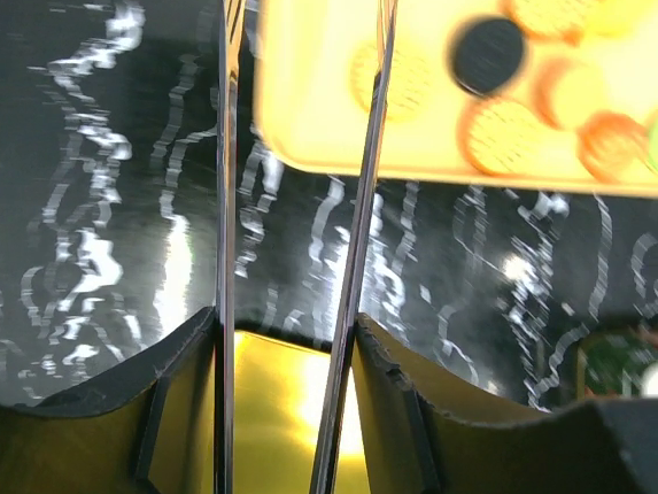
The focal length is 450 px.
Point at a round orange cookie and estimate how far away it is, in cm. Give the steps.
Location: (501, 131)
Endpoints: (461, 125), (537, 147)
Size in pixels = √((537 − 461)² + (147 − 125)²) = 79 px
Real size ≈ 5.0 cm
Distance = focal length × real size / size in pixels = 450 × 5.0 / 79 = 28.5 cm
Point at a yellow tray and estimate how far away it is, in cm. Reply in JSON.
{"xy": [317, 28], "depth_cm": 27.8}
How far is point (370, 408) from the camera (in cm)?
11.4
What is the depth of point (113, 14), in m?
0.28
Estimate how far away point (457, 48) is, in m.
0.27
